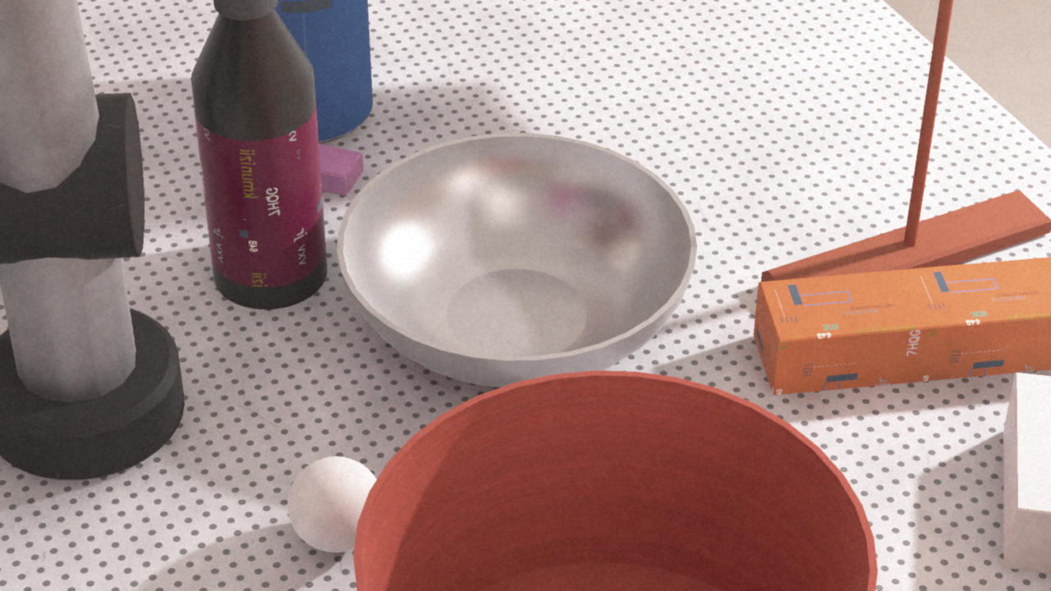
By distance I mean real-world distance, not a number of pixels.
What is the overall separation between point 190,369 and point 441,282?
13.7 cm

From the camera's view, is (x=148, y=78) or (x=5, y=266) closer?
(x=5, y=266)

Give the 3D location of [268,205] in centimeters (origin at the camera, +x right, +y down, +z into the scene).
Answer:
(-12.6, -4.4, 108.4)

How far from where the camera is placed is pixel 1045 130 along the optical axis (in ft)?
7.936

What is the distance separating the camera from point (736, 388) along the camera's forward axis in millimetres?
1084

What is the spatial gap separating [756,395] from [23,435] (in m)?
0.350

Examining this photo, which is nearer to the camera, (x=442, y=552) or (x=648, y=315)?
(x=442, y=552)

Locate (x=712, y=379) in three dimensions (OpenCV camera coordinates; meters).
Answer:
(0.092, 0.041, 1.089)

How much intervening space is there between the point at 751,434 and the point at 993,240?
0.978 feet

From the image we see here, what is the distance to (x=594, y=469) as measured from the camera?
955 mm

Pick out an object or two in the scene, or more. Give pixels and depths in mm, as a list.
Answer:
- bowl (516,256): 1152 mm

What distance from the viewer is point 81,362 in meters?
1.010

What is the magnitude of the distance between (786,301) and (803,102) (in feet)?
0.730

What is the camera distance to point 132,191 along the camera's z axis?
962mm

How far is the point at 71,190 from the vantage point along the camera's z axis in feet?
3.084

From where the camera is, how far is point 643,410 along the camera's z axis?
93.2cm

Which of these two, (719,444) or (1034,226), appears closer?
(719,444)

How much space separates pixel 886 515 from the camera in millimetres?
1020
